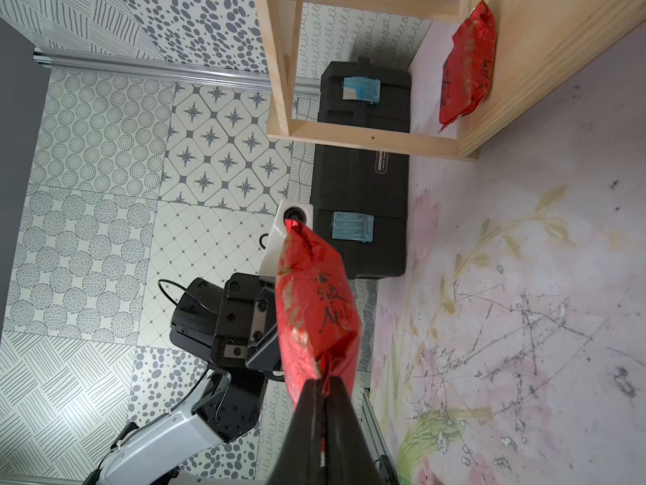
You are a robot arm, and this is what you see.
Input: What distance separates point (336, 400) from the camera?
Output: 7.9 cm from the camera.
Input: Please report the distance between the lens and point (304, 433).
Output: I'd estimate 6.8 cm.
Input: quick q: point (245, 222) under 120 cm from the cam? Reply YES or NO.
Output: YES.
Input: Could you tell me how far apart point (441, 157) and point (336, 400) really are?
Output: It's about 28.5 cm.
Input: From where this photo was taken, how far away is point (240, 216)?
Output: It's about 71.4 cm away.
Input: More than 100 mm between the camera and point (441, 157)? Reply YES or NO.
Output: YES.
